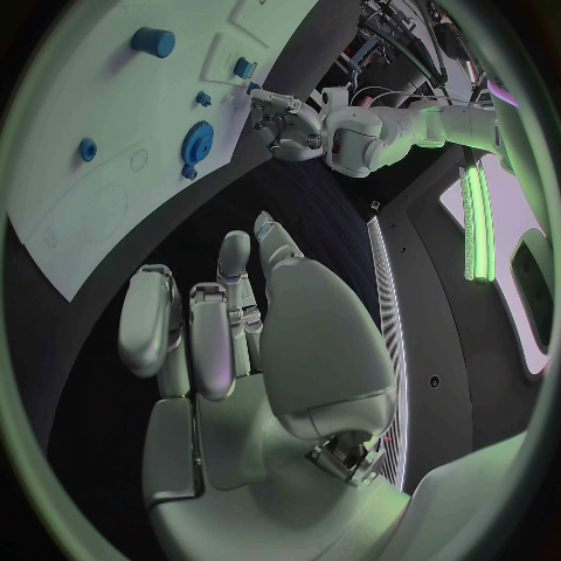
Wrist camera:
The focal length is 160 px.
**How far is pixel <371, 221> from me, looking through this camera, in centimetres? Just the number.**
257.2

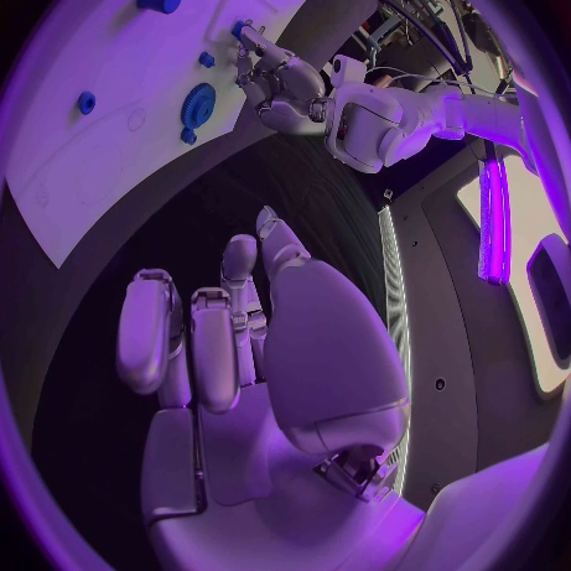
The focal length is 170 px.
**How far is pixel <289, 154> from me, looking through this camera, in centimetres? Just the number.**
123.9

